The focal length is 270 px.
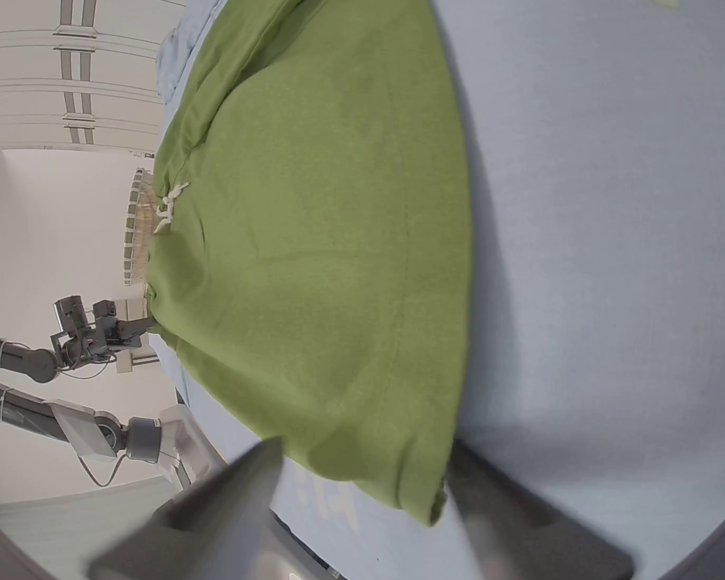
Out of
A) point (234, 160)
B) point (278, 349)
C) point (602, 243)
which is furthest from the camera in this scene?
point (234, 160)

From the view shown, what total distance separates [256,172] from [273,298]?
7.5 cm

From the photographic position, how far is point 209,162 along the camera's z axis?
203 mm

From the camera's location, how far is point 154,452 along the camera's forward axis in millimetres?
332

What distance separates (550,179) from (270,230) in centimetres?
13.1

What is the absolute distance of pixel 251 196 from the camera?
154 mm

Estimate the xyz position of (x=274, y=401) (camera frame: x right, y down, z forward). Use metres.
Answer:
(-0.049, 0.062, 0.141)

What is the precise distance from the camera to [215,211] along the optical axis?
20.0cm

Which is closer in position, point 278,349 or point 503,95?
point 503,95

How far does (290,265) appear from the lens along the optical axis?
0.131 m

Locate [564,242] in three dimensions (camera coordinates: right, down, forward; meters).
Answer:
(0.045, -0.011, 0.052)

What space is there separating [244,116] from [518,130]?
0.169 metres

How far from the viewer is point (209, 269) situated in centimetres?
21.4

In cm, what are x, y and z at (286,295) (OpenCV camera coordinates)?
(-3.8, 0.2, 13.3)

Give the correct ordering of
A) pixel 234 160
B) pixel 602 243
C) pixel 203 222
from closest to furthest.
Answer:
pixel 602 243 → pixel 234 160 → pixel 203 222

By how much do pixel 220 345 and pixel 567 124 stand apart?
0.682 feet

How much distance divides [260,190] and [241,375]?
0.119 metres

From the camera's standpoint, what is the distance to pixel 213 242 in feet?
0.678

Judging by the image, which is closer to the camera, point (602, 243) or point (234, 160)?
point (602, 243)

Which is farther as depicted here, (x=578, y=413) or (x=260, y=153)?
(x=260, y=153)

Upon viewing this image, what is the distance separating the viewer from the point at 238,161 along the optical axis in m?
0.164

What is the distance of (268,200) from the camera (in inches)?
5.55

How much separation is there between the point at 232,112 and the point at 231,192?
0.060 m
